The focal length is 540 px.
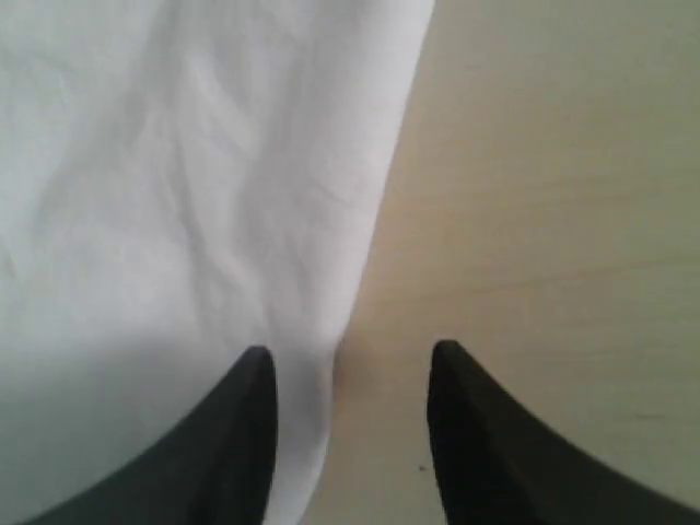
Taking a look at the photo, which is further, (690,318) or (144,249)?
(144,249)

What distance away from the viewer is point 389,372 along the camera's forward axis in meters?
0.148

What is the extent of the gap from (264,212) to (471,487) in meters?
0.080

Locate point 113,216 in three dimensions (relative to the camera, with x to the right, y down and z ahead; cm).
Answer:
(-6.8, -0.7, 15.7)

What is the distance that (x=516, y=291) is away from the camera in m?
0.132

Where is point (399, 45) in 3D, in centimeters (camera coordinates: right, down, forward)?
(1.2, -4.5, 12.6)

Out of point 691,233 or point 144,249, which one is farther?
point 144,249

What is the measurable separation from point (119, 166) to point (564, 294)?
0.124 m

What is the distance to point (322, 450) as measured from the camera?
159 mm

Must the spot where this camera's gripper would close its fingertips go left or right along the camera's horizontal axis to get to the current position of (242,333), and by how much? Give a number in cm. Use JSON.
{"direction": "left", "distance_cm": 3.0}

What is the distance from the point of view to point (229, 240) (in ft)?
0.465

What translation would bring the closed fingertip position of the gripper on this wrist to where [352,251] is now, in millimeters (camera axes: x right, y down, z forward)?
(-1, -31, 12)

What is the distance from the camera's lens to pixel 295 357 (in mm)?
140

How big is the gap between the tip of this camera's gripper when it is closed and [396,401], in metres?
0.032

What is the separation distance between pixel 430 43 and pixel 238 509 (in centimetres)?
10.7

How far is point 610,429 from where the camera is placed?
129mm

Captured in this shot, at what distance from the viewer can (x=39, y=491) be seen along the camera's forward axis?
0.180 metres

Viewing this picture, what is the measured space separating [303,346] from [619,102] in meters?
0.093

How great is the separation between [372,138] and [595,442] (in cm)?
9.1

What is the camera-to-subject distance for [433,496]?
0.489ft

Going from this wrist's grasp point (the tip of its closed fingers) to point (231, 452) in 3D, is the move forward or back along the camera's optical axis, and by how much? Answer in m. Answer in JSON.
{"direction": "back", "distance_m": 0.040}

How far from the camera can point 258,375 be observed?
0.329 ft

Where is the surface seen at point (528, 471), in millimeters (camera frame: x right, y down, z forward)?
(23, 30, 71)

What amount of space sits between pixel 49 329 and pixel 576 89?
16.0 centimetres
